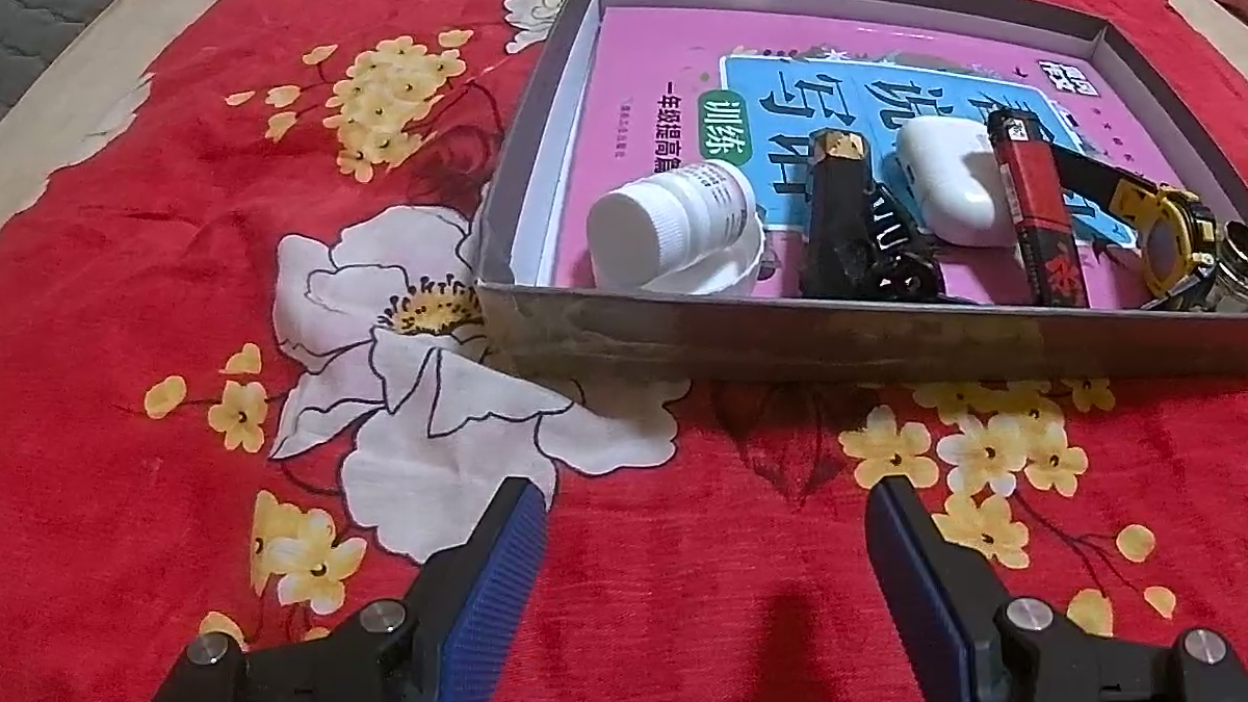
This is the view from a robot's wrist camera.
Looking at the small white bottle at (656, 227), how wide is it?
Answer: ~2.5 centimetres.
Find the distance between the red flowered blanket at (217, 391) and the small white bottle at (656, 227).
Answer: ~14.9 centimetres.
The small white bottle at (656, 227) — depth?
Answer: ~15.4 centimetres.
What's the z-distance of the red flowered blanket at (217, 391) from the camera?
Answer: ~15.7 centimetres.
